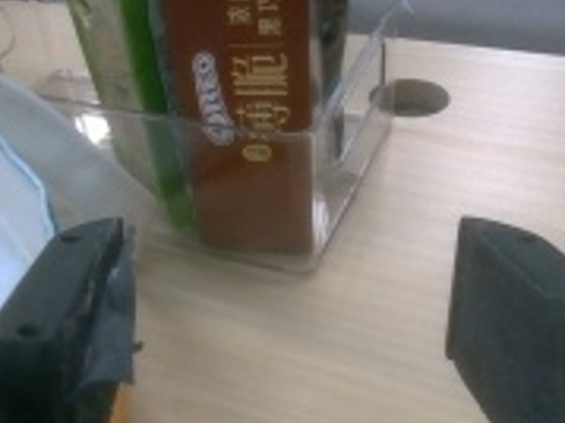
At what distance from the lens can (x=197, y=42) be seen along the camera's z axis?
258mm

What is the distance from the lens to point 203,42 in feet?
0.844

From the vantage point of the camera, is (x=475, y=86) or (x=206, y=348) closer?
(x=206, y=348)

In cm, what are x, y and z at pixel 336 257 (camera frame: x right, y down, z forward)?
(2.5, 2.2, 32.8)

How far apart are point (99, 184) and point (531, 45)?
1799 mm

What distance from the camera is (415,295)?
12.06 inches

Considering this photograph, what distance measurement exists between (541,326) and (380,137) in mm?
326

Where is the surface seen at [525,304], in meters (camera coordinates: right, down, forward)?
(0.028, 0.011, 0.083)

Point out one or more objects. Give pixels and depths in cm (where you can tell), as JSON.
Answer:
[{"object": "clear tray", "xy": [348, 143]}, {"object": "brown carton", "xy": [231, 17], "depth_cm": 25.0}]

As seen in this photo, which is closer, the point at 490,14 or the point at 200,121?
the point at 200,121

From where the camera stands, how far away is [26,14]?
453mm

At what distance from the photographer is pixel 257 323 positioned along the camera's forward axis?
0.973ft

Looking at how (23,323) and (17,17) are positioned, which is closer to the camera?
(23,323)

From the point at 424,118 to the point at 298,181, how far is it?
0.163m

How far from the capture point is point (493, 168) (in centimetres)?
37.9

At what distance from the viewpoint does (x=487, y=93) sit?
0.442 meters

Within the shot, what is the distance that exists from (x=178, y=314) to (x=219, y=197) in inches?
2.17

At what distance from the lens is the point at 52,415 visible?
6.9 cm
